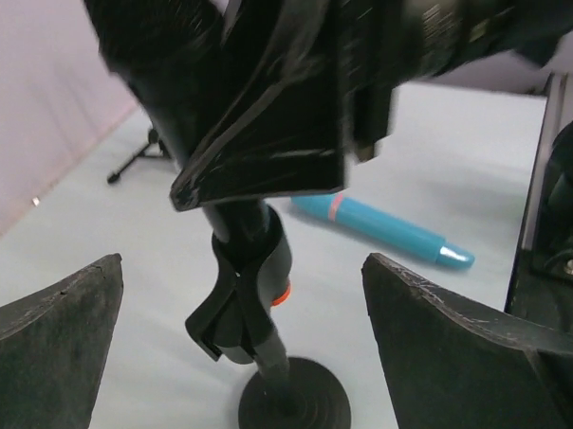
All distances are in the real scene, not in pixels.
Measured point to point, pixel (x=187, y=144) and pixel (x=216, y=203) are 3.4 centimetres apart.
Of pixel (x=216, y=203) and pixel (x=72, y=289), the lower depth value goes to pixel (x=72, y=289).
Going straight from pixel (x=72, y=289) to pixel (x=24, y=14) covers 69.4 centimetres.
